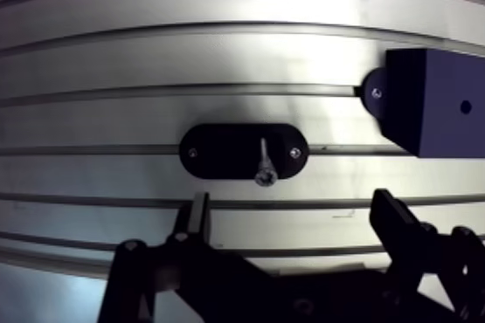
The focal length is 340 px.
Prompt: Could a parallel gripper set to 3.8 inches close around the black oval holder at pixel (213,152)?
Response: Yes.

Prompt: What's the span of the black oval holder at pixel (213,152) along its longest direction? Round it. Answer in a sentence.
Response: At full length, the black oval holder at pixel (213,152) measures close to 4 inches.

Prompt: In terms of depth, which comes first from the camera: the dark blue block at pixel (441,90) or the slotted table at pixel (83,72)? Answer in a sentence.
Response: In the depth comparison of the dark blue block at pixel (441,90) and the slotted table at pixel (83,72), the closer one is the dark blue block.

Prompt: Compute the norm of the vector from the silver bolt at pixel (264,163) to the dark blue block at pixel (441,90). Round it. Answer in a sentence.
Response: A string stretched from the silver bolt at pixel (264,163) to the dark blue block at pixel (441,90) would measure 5 inches.

